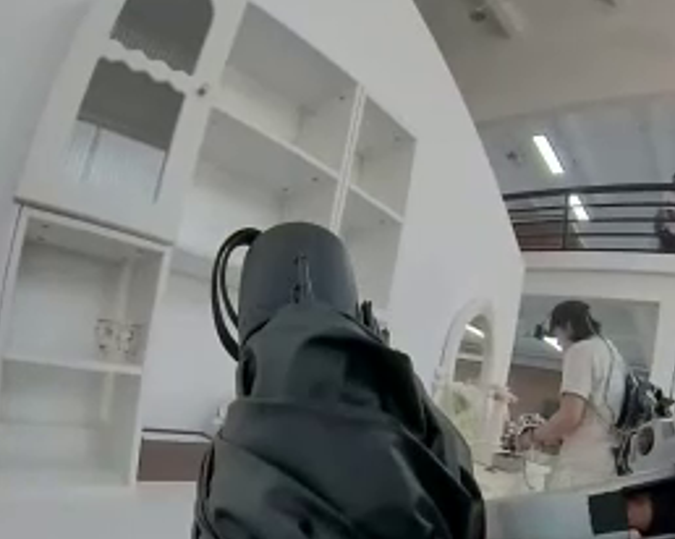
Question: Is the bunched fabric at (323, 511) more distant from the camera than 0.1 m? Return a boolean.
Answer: false

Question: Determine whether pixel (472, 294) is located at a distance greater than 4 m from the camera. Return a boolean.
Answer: false

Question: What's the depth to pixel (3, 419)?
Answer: about 0.662 m

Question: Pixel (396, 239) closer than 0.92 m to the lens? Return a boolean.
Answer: false

